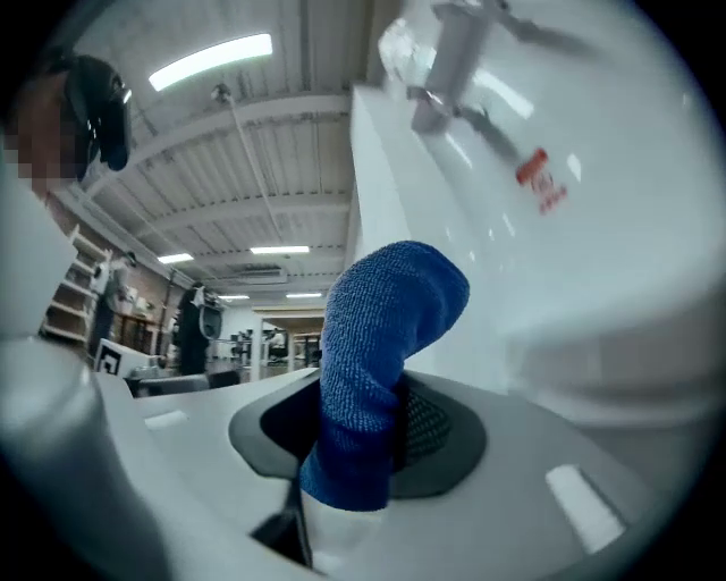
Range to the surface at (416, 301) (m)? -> 0.082 m
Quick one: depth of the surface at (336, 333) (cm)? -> 8.0 cm
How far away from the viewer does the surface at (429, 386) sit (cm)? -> 7.2 cm
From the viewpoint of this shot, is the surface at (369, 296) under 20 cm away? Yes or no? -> yes
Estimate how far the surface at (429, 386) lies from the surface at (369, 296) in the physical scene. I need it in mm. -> 52 mm
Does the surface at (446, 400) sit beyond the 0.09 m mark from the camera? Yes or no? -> no
